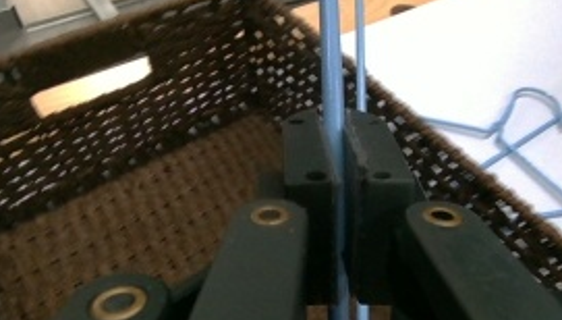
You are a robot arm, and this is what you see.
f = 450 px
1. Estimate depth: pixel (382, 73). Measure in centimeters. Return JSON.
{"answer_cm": 48}
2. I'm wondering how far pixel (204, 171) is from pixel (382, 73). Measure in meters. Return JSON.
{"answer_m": 0.23}
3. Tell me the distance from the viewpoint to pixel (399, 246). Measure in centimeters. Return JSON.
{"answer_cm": 8}
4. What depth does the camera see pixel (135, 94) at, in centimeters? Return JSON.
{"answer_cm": 35}
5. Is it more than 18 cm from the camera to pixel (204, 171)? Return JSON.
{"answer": true}
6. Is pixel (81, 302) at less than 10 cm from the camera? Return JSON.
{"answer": true}
